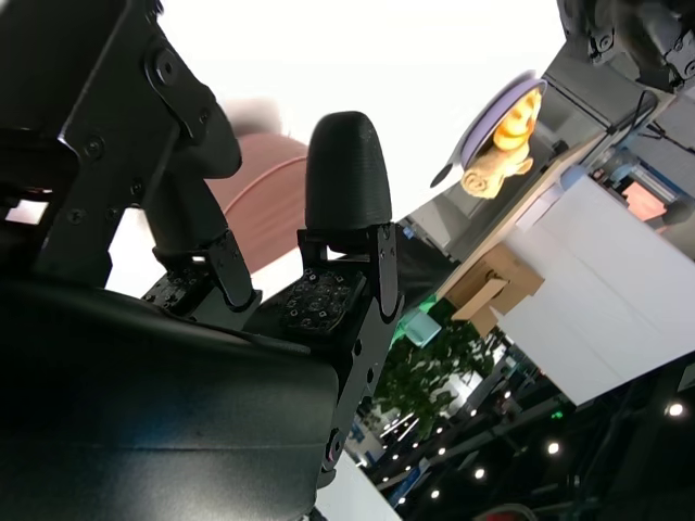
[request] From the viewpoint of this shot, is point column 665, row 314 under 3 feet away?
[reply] No.
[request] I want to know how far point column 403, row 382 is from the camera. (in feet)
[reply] 14.4 feet.
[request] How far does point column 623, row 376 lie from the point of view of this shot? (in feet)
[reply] 6.8 feet.
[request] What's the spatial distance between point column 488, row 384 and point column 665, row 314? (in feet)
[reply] 9.6 feet.
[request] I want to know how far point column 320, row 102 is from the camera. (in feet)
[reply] 1.2 feet.
